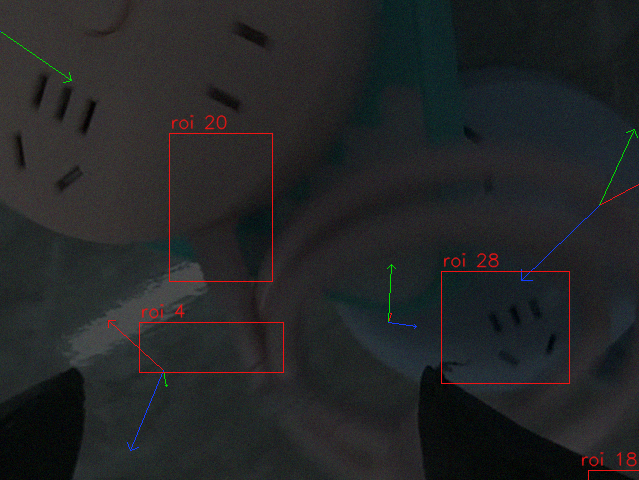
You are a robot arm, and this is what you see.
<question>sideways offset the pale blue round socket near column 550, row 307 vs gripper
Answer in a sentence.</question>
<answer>The arm's lateral step to align the jaws with the pale blue round socket near column 550, row 307 is 9 centimetres right.</answer>
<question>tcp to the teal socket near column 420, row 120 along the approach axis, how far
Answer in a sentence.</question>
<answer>For the fingertips to be even with the teal socket near column 420, row 120, the arm must advance 5 centimetres.</answer>
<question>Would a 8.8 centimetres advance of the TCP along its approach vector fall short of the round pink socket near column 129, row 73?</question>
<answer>No.</answer>
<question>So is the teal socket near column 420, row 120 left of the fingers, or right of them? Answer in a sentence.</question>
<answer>The lateral correction needed for the teal socket near column 420, row 120 is to the right.</answer>
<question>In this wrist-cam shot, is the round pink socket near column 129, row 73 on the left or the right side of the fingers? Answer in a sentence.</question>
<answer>Relative to the gripper, the round pink socket near column 129, row 73 is on the left.</answer>
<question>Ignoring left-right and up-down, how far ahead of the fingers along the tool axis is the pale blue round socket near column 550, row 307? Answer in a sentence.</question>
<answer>Only counting the approach direction, the pale blue round socket near column 550, row 307 is forward of the fingertip plane by 5 centimetres.</answer>
